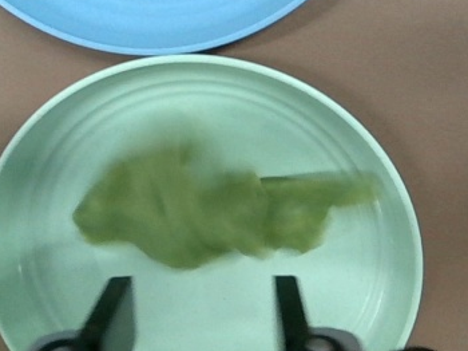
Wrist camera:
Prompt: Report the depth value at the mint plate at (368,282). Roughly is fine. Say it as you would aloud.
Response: twenty-three centimetres

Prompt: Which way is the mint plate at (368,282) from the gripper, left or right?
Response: right

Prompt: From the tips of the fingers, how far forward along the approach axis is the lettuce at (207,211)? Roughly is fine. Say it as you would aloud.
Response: seven centimetres

